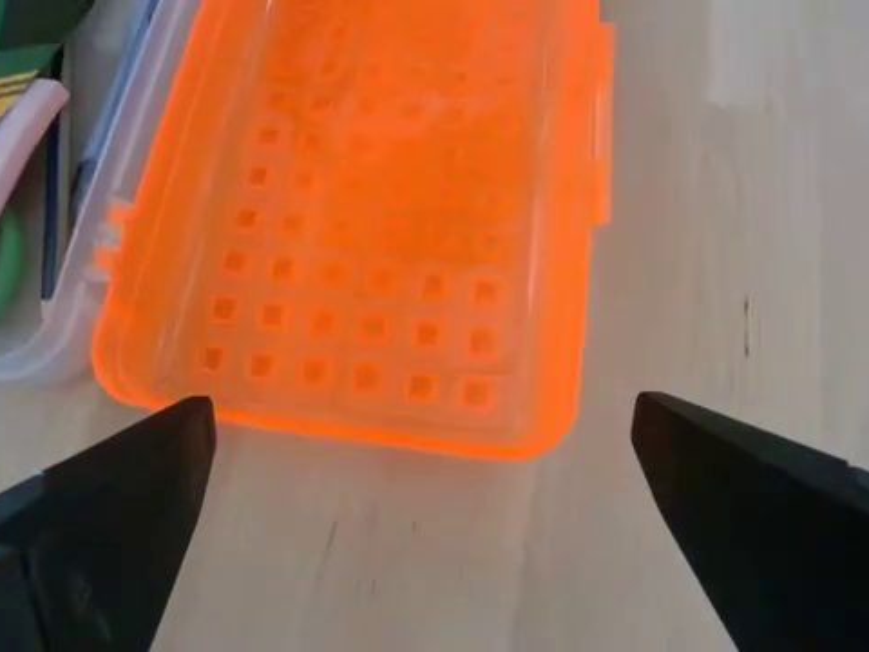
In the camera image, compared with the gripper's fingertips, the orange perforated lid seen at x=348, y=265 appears higher.
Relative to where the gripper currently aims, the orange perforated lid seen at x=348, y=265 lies 0.022 meters left and 0.004 meters up.
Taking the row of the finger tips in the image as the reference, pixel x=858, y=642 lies below it.
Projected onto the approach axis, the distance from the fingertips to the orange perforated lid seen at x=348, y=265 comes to 0.102 meters.
